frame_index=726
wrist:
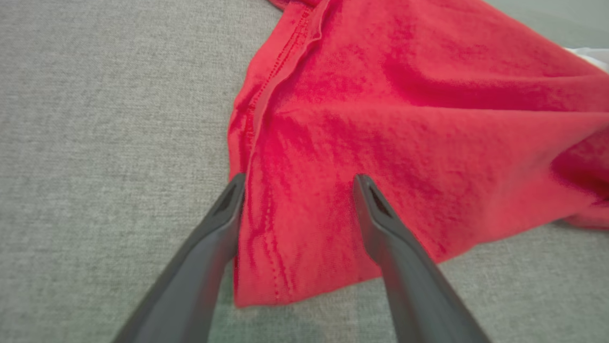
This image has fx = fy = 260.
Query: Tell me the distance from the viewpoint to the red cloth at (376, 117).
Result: roughly 11.4 cm
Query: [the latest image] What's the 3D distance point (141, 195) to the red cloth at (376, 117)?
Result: roughly 10.1 cm
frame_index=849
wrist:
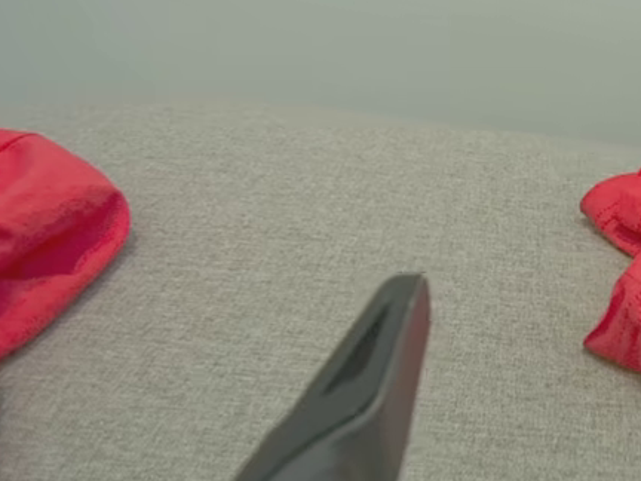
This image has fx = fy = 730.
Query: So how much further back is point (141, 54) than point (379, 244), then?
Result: roughly 48.3 cm
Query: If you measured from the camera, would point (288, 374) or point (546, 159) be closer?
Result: point (288, 374)
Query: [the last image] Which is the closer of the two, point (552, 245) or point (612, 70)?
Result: point (552, 245)
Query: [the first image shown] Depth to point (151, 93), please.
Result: roughly 11.9 cm
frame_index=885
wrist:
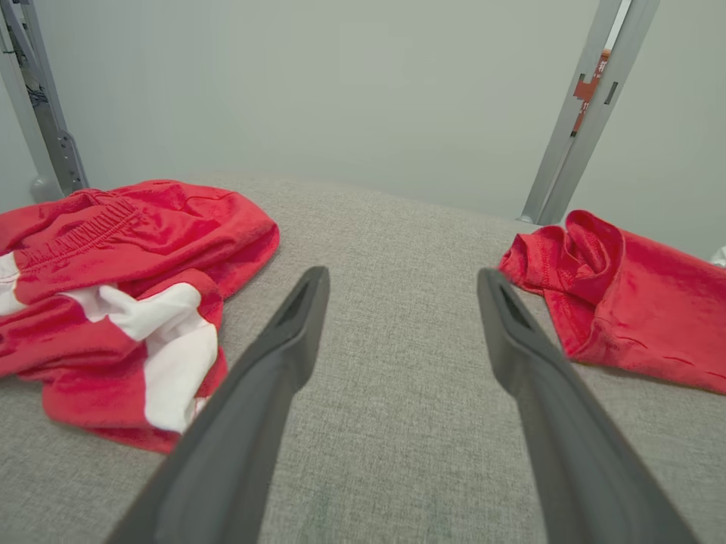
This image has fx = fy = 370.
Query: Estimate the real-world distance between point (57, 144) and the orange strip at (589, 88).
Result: roughly 103.5 cm
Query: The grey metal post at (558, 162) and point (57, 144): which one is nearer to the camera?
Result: the grey metal post at (558, 162)
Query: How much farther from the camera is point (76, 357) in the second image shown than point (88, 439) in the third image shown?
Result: 8.4 cm
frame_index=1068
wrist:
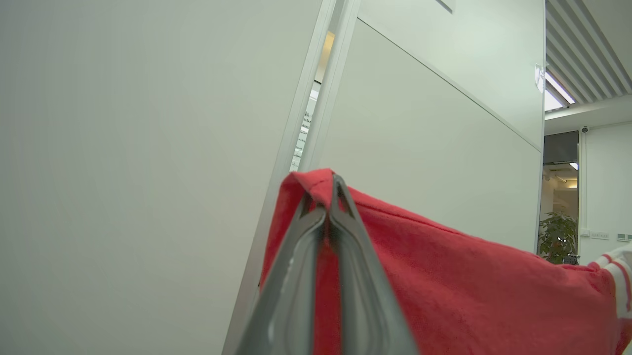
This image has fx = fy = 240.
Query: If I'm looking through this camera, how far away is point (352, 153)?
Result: roughly 51.2 cm
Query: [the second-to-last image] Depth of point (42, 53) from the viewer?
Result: roughly 70.5 cm
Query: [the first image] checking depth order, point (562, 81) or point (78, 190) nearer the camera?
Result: point (78, 190)
